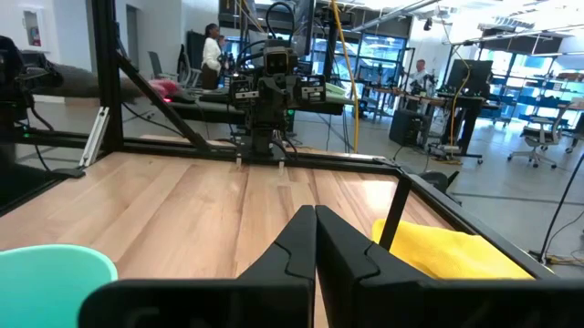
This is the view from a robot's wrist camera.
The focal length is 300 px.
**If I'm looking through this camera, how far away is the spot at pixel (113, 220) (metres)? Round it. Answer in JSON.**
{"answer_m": 0.4}

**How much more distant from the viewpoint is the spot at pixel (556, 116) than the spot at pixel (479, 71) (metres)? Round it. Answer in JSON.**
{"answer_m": 0.7}

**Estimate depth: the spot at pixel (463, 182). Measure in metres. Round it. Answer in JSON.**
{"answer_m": 3.1}

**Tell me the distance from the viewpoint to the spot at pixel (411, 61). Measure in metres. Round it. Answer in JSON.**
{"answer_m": 4.9}

